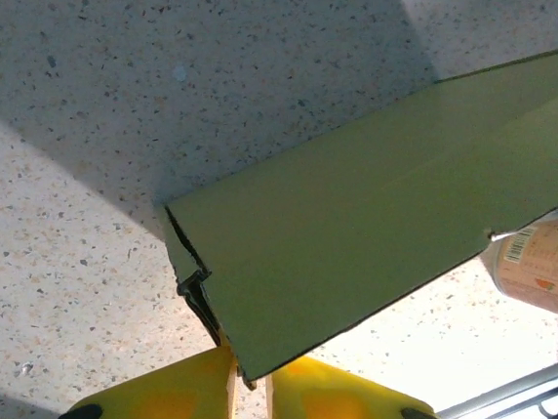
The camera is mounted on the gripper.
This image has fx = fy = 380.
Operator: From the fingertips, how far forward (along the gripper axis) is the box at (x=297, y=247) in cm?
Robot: 1.6 cm
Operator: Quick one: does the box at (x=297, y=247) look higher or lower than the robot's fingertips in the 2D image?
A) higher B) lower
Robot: A
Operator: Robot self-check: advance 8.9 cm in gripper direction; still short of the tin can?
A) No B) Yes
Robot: B
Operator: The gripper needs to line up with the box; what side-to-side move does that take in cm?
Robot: 1.1 cm right
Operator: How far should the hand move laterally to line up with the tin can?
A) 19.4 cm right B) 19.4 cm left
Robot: A
